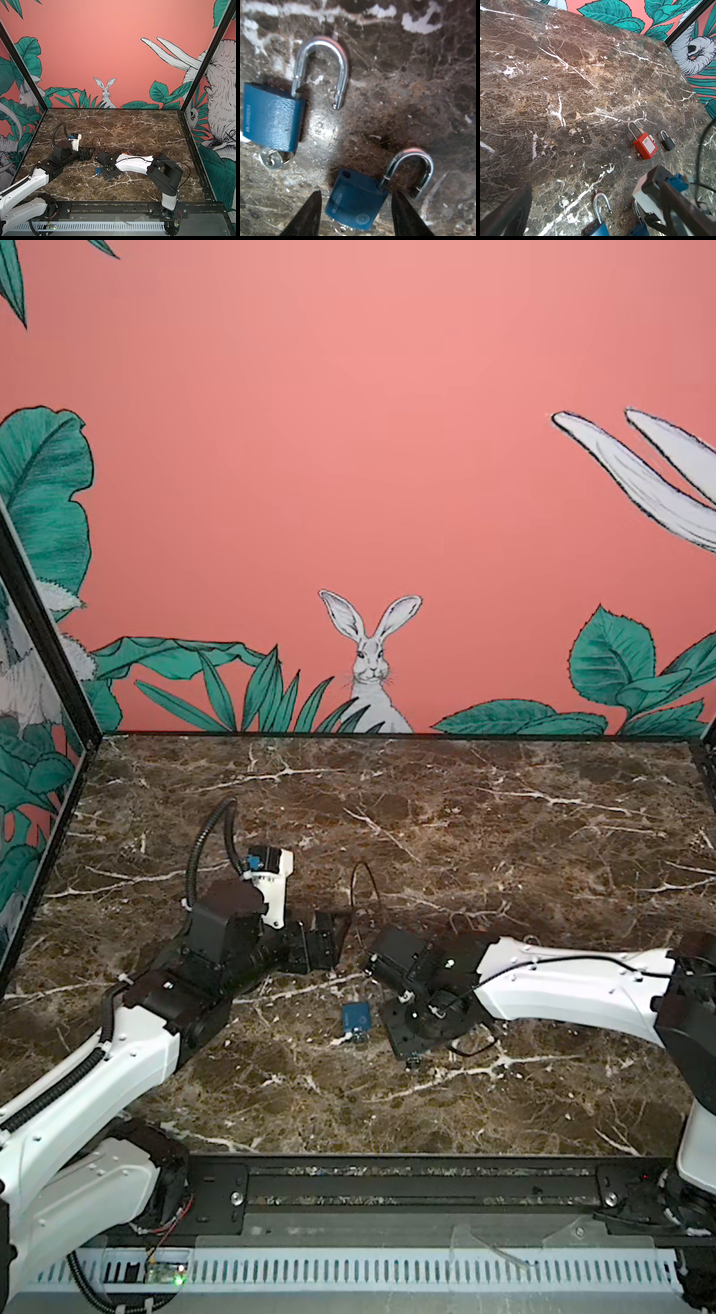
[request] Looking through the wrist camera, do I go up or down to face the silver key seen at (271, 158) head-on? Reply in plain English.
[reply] Up, in the camera frame.
